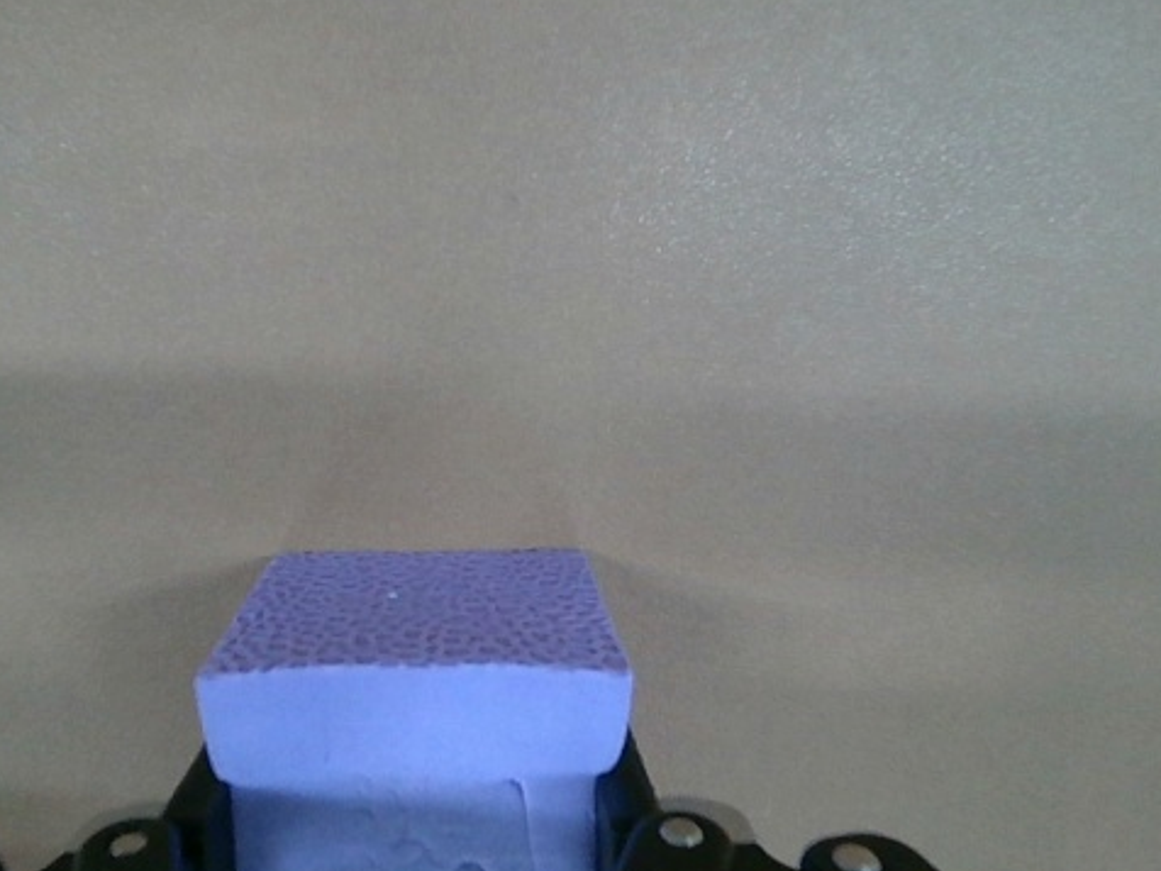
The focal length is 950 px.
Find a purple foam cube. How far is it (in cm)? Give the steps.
Location: (450, 667)
Edges: (198, 674), (624, 657)
Size in the image = sqrt((624 - 198)^2 + (674 - 657)^2) = 426 px
Physical size ≈ 5.6 cm
Distance = focal length * physical size / size in the image = 950 * 5.6 / 426 = 12.5 cm
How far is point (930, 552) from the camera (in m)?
0.190
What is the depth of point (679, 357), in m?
0.183
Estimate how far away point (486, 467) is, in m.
0.183
